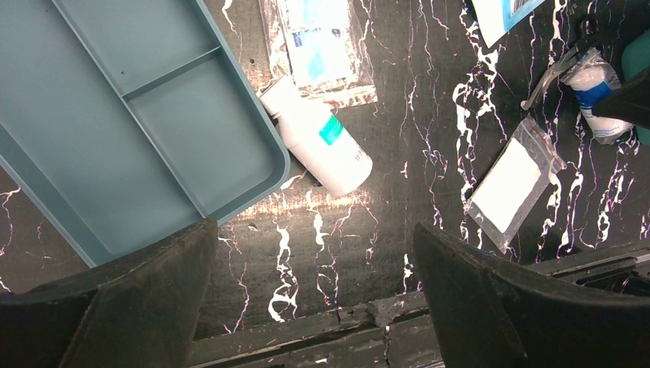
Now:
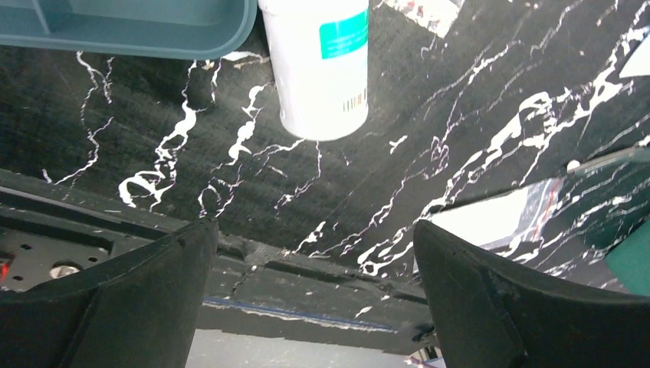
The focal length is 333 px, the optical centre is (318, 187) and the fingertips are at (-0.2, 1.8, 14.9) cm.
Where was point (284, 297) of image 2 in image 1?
[429, 345]
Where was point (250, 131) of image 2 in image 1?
[320, 220]
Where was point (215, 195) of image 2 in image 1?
[326, 279]
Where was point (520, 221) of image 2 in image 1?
[535, 161]
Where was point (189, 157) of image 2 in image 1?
[297, 261]
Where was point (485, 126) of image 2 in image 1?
[445, 123]
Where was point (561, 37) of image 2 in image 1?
[436, 57]
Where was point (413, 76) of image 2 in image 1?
[381, 128]
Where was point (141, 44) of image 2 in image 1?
[239, 206]
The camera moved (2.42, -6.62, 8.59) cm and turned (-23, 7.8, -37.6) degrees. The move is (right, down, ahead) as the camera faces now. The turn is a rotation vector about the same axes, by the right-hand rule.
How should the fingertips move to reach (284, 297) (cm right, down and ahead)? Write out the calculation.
Same point in image 1: (429, 345)
Lens distortion: small
Corrected for the turn = (429, 345) rotated by (23, -7.8, 37.6) degrees = (310, 223)
Shift in y = 223 - 297 = -74 px
Pixels from centre = 223 - 187 = 36 px
Depth = (focal length * move down - pixels from centre * move ahead) / shift = (333 * (-6.62) - 36 * 8.59) / (-74) = (-2204.46 - 309.24) / (-74) = -2513.7 / (-74) = 34.0 cm
Right of the camera = (x - centre x) * depth / focal length = (284 - 318) * 34.0 / 333 = -3.5 cm
Down from the camera = (y - centre y) * depth / focal length = (297 - 187) * 34.0 / 333 = 11.2 cm
Offset = (right, down, depth) - fingertips = (-3.5, 11.2, 34.0) - (-0.2, 1.8, 14.9) = (-3.3, 9.4, 19.1) cm
Would closing now pinch that exact spot? no
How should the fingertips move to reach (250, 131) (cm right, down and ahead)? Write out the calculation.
Same point in image 1: (320, 220)
Lens distortion: small
Corrected for the turn = (320, 220) rotated by (23, -7.8, 37.6) degrees = (299, 71)
Shift in y = 71 - 131 = -60 px
Pixels from centre = 71 - 187 = -116 px
Depth = (focal length * move down - pixels from centre * move ahead) / shift = (333 * (-6.62) - (-116) * 8.59) / (-60) = (-2204.46 - (-996.44)) / (-60) = -1208.02 / (-60) = 20.1 cm
Right of the camera = (x - centre x) * depth / focal length = (250 - 318) * 20.1 / 333 = -4.1 cm
Down from the camera = (y - centre y) * depth / focal length = (131 - 187) * 20.1 / 333 = -3.4 cm
Offset = (right, down, depth) - fingertips = (-4.1, -3.4, 20.1) - (-0.2, 1.8, 14.9) = (-3.9, -5.2, 5.2) cm
Would closing now pinch that exact spot? no
